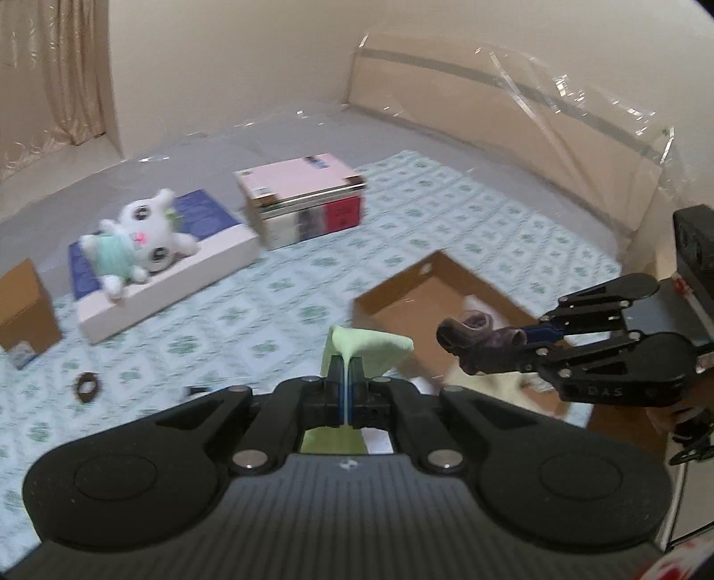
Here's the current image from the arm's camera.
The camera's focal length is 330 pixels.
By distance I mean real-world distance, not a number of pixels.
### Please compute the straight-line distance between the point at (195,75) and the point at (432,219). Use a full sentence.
The point at (195,75) and the point at (432,219) are 1.074 metres apart.

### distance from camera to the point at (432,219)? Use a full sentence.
The point at (432,219) appears at a camera distance of 0.784 metres.

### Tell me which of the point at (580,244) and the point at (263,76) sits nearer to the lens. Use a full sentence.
Looking at the point at (580,244) and the point at (263,76), what sits nearer the lens is the point at (580,244).

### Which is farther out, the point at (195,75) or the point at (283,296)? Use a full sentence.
Of the point at (195,75) and the point at (283,296), the one sitting further away is the point at (195,75).

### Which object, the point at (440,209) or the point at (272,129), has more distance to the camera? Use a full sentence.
Checking the point at (440,209) against the point at (272,129), the farther from the camera turns out to be the point at (272,129).

